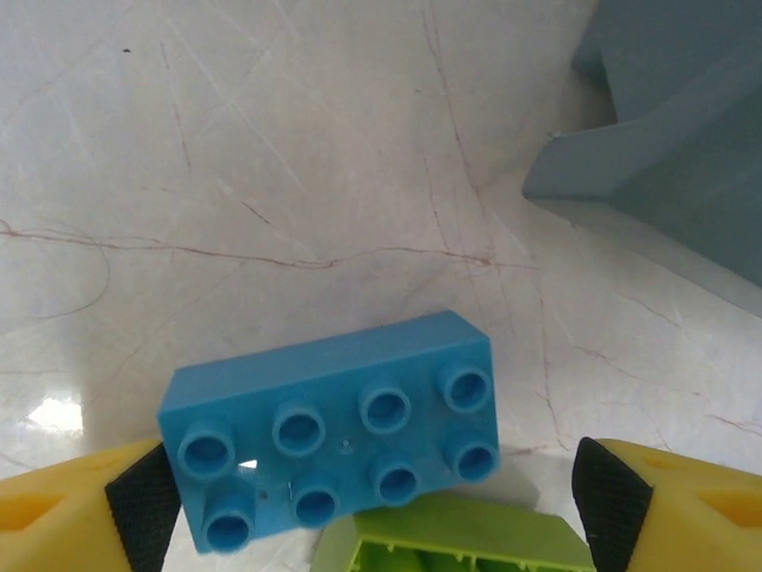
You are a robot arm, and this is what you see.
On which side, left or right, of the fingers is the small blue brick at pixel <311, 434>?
I'd say left.

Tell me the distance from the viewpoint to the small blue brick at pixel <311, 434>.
86 mm from the camera.

